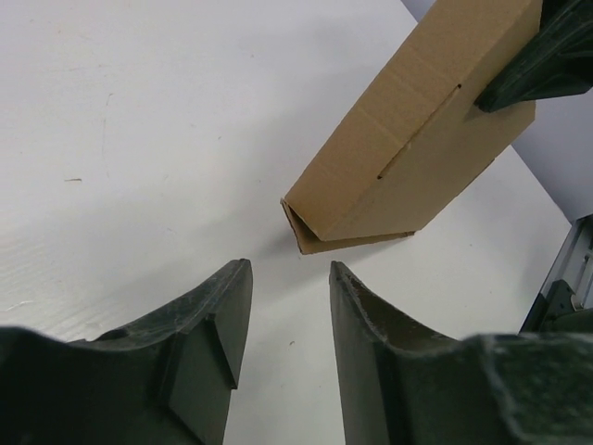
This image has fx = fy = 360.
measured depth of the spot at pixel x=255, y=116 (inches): 12.4
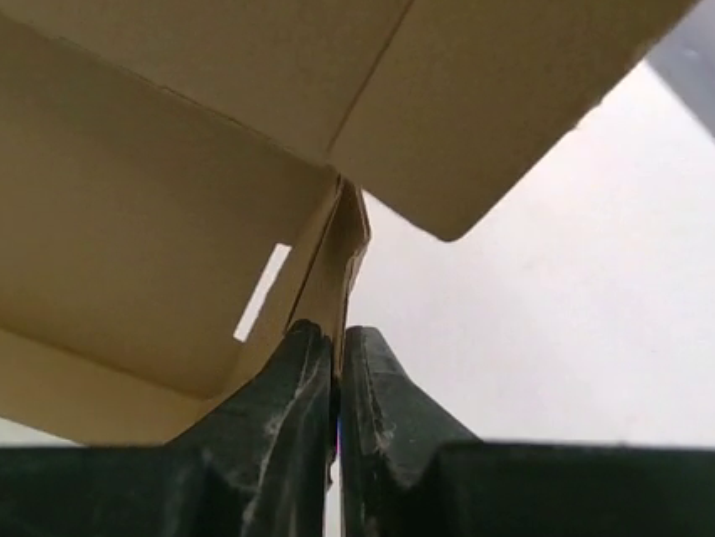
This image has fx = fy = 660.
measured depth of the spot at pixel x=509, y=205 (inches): 13.2
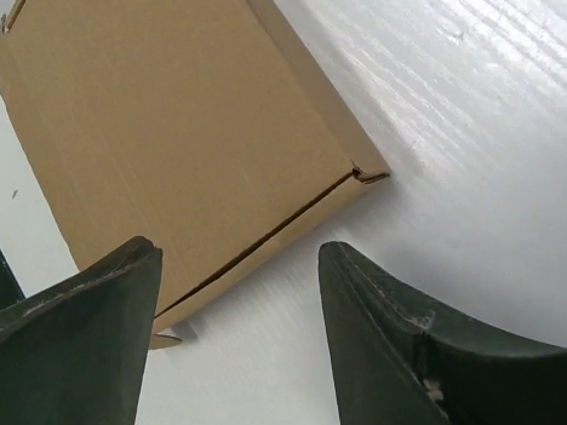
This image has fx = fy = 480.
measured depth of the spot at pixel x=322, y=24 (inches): 7.9
